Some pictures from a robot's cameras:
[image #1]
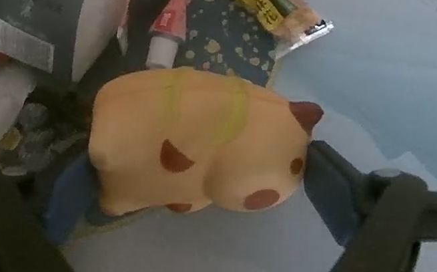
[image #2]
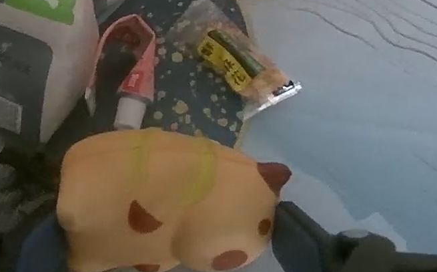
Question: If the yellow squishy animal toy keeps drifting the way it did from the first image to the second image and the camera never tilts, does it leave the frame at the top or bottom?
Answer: bottom

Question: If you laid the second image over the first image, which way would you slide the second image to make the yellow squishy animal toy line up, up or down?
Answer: up

